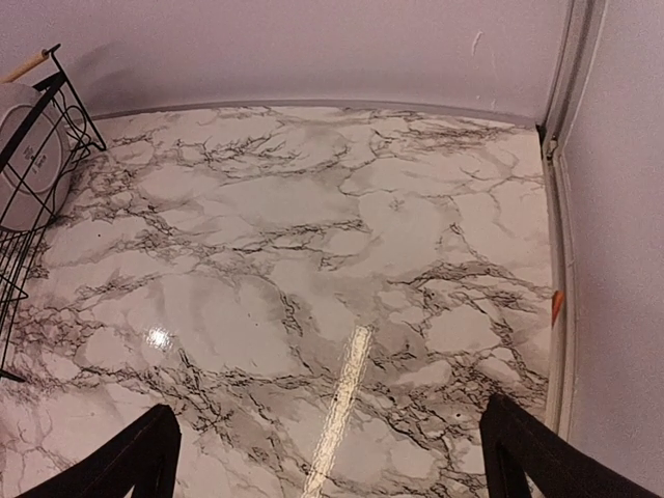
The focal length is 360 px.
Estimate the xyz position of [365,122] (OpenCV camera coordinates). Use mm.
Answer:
(49, -146, 405)

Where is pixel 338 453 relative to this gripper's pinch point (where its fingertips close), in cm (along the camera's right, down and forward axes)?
(0.8, 9.4, 12.9)

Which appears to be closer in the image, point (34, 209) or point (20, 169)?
point (20, 169)

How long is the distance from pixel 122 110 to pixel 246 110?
300 mm

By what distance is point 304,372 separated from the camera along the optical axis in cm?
26.1

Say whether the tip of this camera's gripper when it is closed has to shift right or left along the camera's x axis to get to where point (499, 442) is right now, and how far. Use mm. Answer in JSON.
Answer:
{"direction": "right", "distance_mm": 47}

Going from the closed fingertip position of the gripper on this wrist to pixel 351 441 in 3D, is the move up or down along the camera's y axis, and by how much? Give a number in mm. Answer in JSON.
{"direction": "down", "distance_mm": 86}

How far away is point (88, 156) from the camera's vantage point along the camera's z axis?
0.51 meters

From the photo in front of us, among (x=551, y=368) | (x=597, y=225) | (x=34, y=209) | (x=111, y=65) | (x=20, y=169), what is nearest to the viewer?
(x=551, y=368)

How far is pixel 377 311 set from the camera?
0.910 feet

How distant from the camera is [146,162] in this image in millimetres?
452

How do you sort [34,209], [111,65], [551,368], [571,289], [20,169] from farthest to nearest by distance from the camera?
[111,65], [34,209], [20,169], [571,289], [551,368]

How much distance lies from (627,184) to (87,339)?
0.52 meters

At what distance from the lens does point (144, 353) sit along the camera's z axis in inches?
11.47

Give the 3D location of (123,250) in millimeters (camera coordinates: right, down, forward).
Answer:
(-229, 5, 368)

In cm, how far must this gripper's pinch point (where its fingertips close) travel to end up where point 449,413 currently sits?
17.0

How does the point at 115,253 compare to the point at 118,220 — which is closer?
the point at 115,253

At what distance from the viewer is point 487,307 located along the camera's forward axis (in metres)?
0.26

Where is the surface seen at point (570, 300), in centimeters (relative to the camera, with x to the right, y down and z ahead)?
(23.4, 5.1, 28.2)

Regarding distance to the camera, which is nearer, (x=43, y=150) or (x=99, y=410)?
(x=99, y=410)

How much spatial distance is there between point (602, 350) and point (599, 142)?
0.19 meters

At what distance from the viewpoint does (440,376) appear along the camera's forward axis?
0.24 m

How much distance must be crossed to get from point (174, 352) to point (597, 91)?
0.47 m

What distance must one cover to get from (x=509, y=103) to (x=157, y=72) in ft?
1.71

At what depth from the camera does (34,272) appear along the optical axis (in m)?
0.39

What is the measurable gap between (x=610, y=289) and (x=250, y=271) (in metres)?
0.31

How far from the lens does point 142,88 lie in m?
0.53
